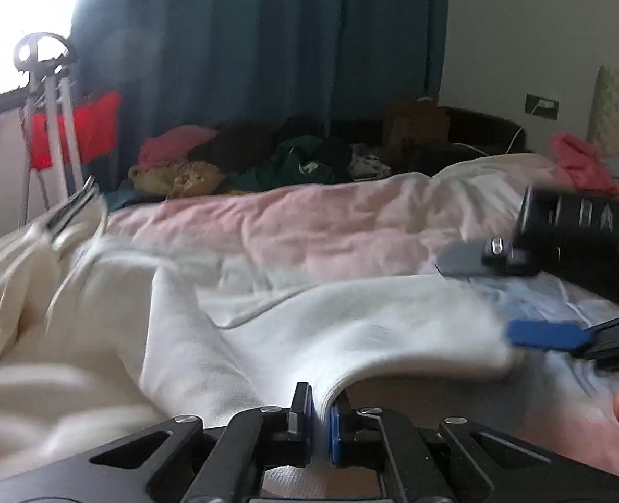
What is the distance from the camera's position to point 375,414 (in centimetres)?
9.8

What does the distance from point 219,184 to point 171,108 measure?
53.9cm

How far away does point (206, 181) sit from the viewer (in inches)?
45.79

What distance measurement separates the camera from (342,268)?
46.1cm

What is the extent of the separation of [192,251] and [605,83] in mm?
1418

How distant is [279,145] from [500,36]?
1.214 meters

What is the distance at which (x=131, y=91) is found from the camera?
134.7 centimetres

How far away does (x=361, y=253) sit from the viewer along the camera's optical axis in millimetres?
496

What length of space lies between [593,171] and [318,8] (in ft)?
4.312

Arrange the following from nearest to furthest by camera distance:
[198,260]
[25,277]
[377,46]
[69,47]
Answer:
[25,277] → [198,260] → [69,47] → [377,46]

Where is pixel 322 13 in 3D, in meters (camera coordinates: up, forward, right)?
(1.071, 1.515, 0.049)

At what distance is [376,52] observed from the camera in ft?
5.577

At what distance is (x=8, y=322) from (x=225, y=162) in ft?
3.341

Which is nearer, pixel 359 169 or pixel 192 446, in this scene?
pixel 192 446

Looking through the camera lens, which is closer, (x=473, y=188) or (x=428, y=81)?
(x=473, y=188)

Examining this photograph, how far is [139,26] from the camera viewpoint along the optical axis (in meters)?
1.247

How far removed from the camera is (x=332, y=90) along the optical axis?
1.694m

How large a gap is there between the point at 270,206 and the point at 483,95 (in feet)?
5.217

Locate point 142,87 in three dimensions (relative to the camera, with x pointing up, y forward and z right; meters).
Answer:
(0.669, 1.358, -0.656)

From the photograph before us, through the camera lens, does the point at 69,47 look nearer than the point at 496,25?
Yes

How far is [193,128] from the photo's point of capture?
54.16 inches

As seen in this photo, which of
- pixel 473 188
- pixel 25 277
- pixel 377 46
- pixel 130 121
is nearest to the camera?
pixel 25 277

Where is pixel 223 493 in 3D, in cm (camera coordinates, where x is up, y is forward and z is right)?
(-4.3, 6.0, -1.6)
